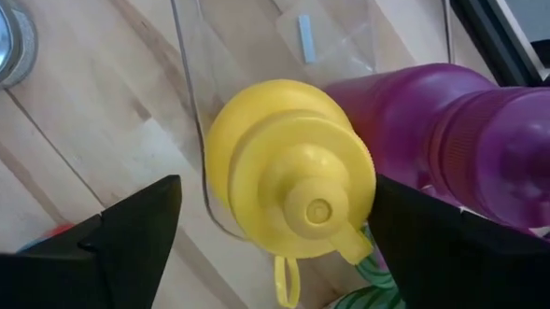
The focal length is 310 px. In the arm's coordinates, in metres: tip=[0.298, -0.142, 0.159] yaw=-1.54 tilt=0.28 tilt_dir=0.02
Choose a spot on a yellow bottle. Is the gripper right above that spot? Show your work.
Yellow bottle: pixel (291, 180)
Spot straight below the gripper: (278, 193)
Offset right in the picture ≈ 0.001 m
Offset up in the picture ≈ 0.009 m
Picture right, in the arm's axes = (cos(yaw), sin(yaw)) = (cos(-1.54), sin(-1.54)) = (0.031, -1.000)
Picture up, in the arm's axes = (-sin(yaw), cos(yaw)) = (1.000, 0.031)
Move = offset right * picture right + offset up * picture up = 0.001 * (0.031, -1.000) + 0.009 * (1.000, 0.031) = (0.009, -0.001) m
Goal = tip + move = (0.298, -0.142) + (0.009, -0.001) = (0.307, -0.143) m
Length of the move = sqrt(0.009^2 + (-0.001)^2) = 0.009 m
Lined up (within 0.02 m)? 0.009 < 0.02, so yes
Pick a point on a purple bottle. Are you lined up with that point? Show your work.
Purple bottle: pixel (475, 141)
Spot straight below the gripper: (278, 193)
Offset right in the picture ≈ 0.067 m
Offset up in the picture ≈ 0.019 m
Picture right, in the arm's axes = (cos(yaw), sin(yaw)) = (cos(-1.54), sin(-1.54)) = (0.031, -1.000)
Picture up, in the arm's axes = (-sin(yaw), cos(yaw)) = (1.000, 0.031)
Move = offset right * picture right + offset up * picture up = 0.067 * (0.031, -1.000) + 0.019 * (1.000, 0.031) = (0.021, -0.066) m
Goal = tip + move = (0.298, -0.142) + (0.021, -0.066) = (0.319, -0.208) m
Length of the move = sqrt(0.021^2 + (-0.066)^2) = 0.069 m
Lined up (within 0.02 m)? 0.069 >= 0.02, so no
